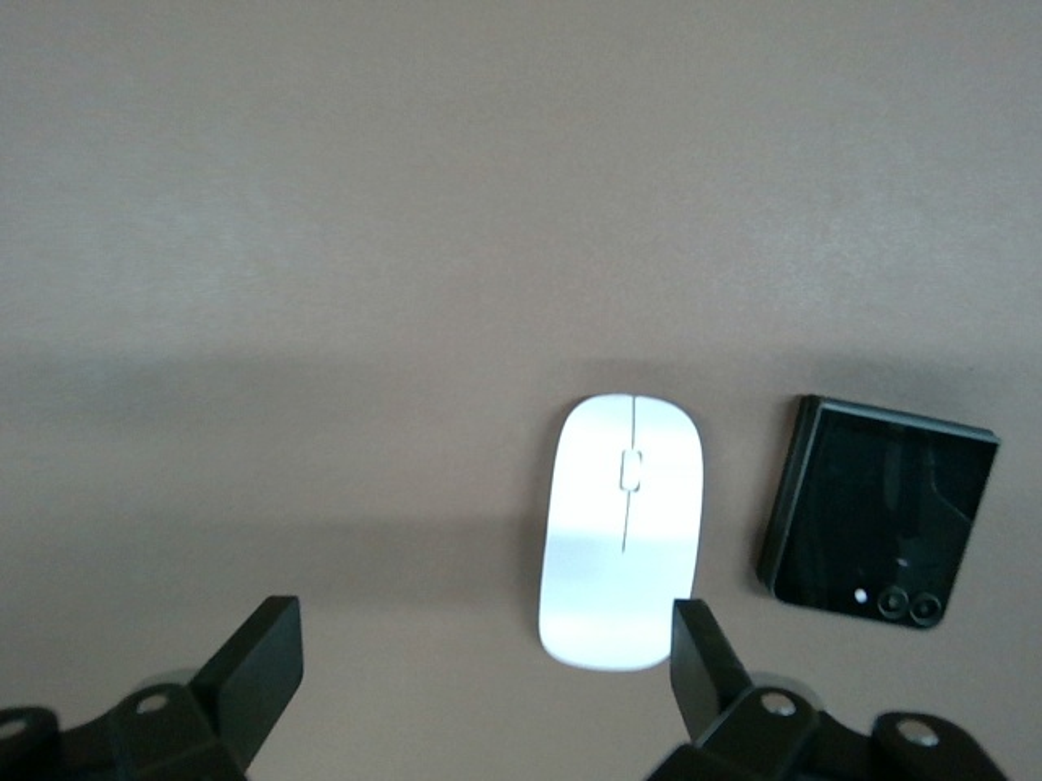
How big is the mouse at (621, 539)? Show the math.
Physical size ≈ 10.9 cm
Opposite edges: (608, 669), (637, 396)
Apparent size = √((637 - 608)² + (669 - 396)²) = 275 px
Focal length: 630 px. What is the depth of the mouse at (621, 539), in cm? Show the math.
Depth = focal length × physical size / apparent size = 630 × 10.9 / 275 = 25.0 cm
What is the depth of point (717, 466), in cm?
25.3
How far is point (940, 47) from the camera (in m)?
0.230
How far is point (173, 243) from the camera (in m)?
0.244
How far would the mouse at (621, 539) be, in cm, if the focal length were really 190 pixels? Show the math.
Depth = focal length × physical size / apparent size = 190 × 10.9 / 275 = 7.5 cm
